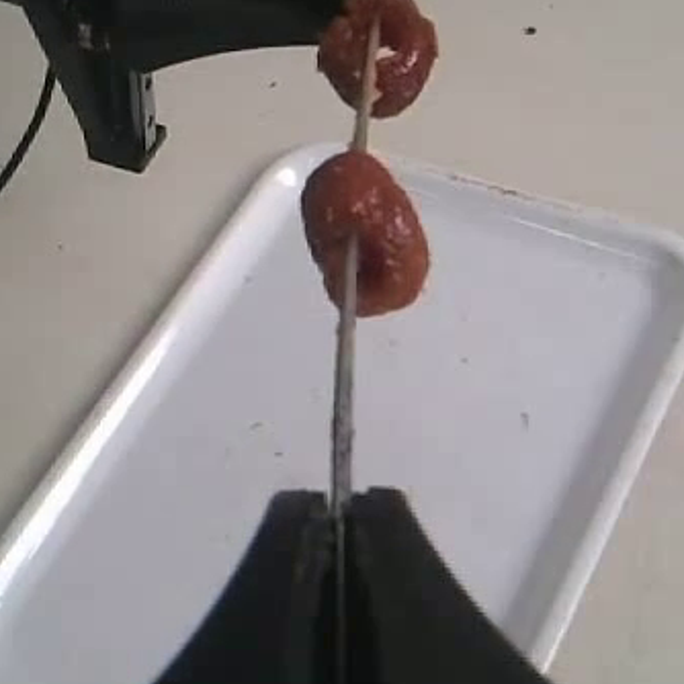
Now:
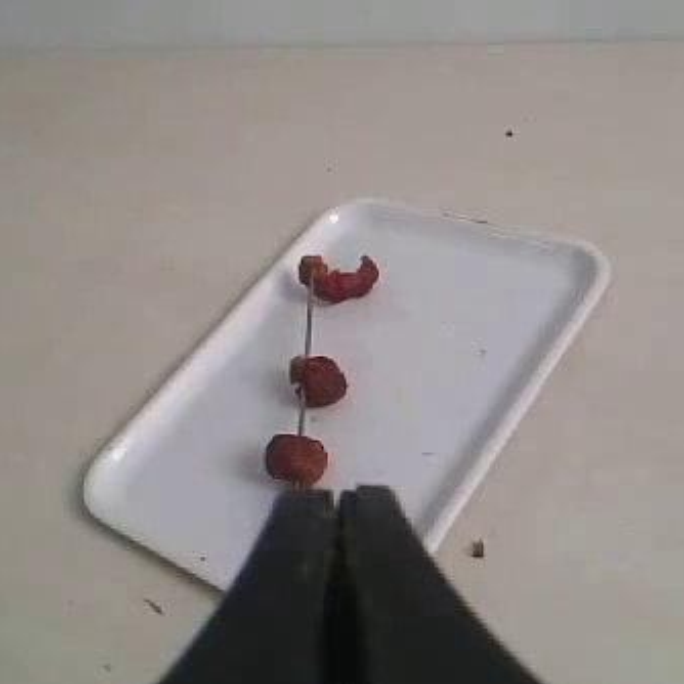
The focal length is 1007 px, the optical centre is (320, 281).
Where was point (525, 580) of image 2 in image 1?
out of view
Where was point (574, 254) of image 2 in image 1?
[655, 254]
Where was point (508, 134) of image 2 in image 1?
[528, 30]
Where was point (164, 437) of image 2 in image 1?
[64, 553]
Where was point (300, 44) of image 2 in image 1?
out of view
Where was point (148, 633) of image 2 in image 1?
out of view
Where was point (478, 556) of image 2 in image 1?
out of view
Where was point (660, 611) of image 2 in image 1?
out of view
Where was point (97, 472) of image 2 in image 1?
out of view
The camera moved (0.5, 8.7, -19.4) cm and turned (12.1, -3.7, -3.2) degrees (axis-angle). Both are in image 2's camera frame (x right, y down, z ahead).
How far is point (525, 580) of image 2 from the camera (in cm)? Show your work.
Same point in image 1: out of view, so can't triangulate
Estimated depth ≈ 42.1 cm
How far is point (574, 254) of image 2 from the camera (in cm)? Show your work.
Same point in image 1: (655, 254)
Lens distortion: small
With the camera's turn undone = (655, 254) rotated by (-12.1, 3.7, 3.2) degrees = (731, 492)
Shift in y = 492 − 254 = 238 px
Pixels from centre = 492 − 281 = 211 px
Depth = (focal length × move down − pixels from centre × move ahead) / shift = (1007 × 8.7 − 211 × (-19.4)) / 238 = (8760.9 − (-4093.4)) / 238 = 12854.3 / 238 = 54.0 cm
